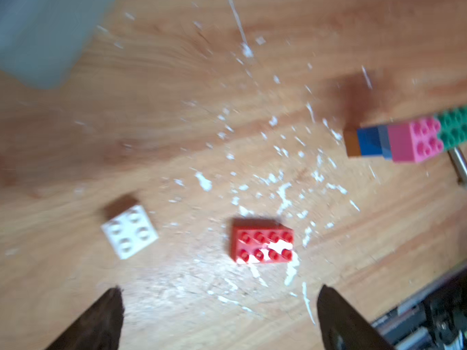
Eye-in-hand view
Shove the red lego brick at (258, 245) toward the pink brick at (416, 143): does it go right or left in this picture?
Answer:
right
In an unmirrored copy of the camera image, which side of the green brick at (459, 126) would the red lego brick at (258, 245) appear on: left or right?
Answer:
left
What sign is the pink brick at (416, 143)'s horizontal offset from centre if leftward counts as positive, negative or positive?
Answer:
negative
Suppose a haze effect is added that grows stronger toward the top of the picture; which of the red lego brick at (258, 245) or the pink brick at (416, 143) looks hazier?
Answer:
the pink brick
